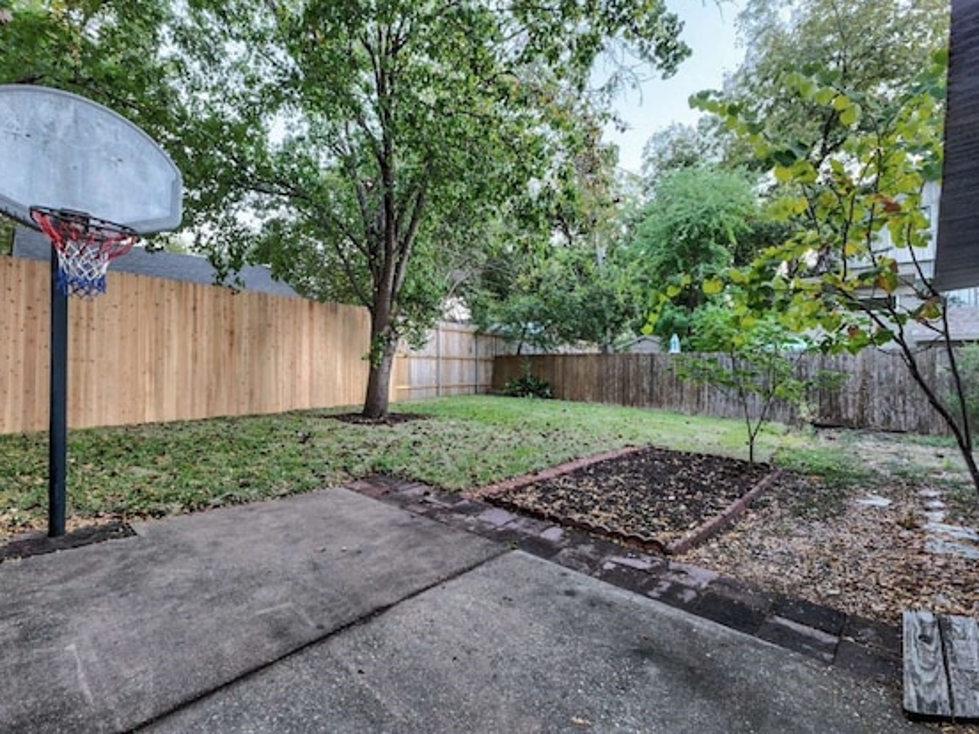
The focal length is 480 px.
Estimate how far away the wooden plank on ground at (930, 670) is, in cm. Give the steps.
Edges: (927, 611), (926, 717)
Real size ≈ 36.6 cm
Size in the image = √((927 − 926)² + (717 − 611)²) = 106 px
Depth = focal length × real size ÷ size in the image = 480 × 36.6 ÷ 106 = 165.7 cm
